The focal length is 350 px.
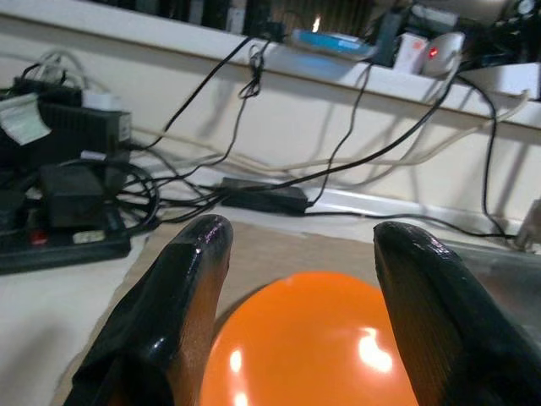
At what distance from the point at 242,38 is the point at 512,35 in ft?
1.399

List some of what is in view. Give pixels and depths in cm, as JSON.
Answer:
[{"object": "plate", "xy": [321, 338], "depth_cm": 27.2}]

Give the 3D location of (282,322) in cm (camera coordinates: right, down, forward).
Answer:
(1.0, 9.5, 27.7)

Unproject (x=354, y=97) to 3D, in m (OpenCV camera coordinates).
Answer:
(0.135, -0.175, 0.549)

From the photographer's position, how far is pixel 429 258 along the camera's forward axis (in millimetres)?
74

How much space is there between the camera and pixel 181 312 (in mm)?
61

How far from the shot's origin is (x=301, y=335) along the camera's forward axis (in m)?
0.270

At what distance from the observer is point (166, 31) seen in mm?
481

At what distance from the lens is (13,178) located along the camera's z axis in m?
0.396

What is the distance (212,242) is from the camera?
8.3cm

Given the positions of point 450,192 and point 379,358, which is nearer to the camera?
point 379,358

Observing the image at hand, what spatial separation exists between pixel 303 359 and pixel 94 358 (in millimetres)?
215

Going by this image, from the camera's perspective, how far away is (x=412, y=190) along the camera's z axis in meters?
0.611

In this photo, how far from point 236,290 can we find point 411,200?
0.425m

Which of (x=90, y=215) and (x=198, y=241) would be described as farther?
(x=90, y=215)

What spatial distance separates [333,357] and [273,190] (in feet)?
1.011

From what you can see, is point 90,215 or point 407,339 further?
point 90,215

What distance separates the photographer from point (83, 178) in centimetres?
31.0
